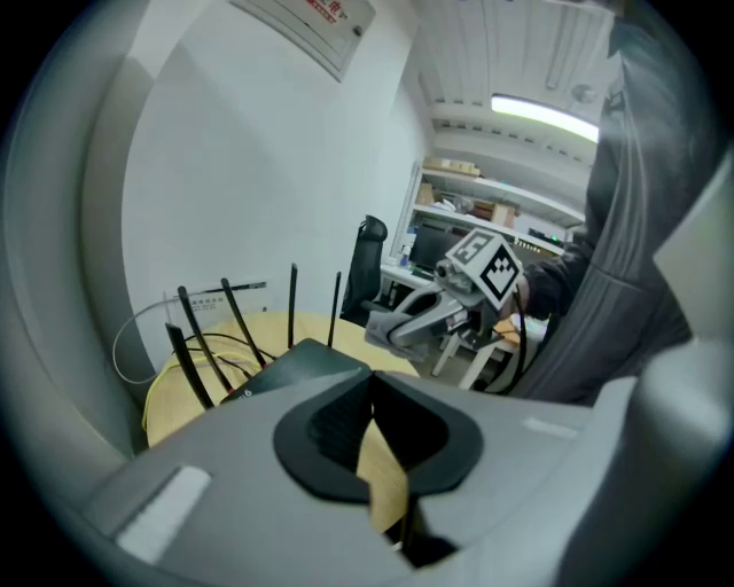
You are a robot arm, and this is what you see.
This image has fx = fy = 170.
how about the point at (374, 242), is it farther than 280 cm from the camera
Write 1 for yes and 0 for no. 0
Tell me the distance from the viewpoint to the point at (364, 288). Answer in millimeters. 1180
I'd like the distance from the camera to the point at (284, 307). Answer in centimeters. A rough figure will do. 64
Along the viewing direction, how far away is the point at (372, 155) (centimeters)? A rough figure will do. 75
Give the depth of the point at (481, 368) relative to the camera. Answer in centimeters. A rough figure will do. 78
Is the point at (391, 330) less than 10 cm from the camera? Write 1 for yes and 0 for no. 0
